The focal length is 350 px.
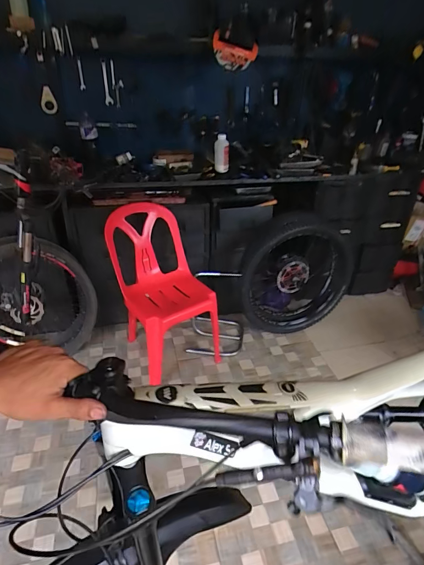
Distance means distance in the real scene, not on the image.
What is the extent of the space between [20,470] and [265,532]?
0.96 meters

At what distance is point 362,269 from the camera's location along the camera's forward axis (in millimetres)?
2234

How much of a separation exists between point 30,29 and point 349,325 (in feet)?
7.47

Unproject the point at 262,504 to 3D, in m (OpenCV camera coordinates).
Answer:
(0.187, 0.821, 1.284)

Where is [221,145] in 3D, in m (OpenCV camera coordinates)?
(0.047, -0.681, 1.727)

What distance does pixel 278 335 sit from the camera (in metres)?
2.02

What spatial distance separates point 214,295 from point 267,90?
1.17 meters

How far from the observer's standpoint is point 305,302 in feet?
7.71

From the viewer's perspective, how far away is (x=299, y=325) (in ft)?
6.90

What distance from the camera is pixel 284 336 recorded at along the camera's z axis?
2042 mm

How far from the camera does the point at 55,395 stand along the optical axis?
0.40m

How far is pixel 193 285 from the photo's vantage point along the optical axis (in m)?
1.78

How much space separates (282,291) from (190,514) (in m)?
1.51

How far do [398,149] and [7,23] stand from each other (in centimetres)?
226.1

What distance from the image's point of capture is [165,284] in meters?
1.80

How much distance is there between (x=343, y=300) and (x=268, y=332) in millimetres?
660

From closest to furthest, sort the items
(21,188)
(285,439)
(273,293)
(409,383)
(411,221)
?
(285,439), (409,383), (21,188), (273,293), (411,221)

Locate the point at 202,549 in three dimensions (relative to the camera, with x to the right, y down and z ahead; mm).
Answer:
(-33, 889, 1154)

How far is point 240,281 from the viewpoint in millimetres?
1867

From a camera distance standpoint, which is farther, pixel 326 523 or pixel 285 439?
pixel 326 523

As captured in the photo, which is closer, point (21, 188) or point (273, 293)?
point (21, 188)

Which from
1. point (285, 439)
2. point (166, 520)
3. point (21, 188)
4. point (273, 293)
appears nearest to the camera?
point (285, 439)
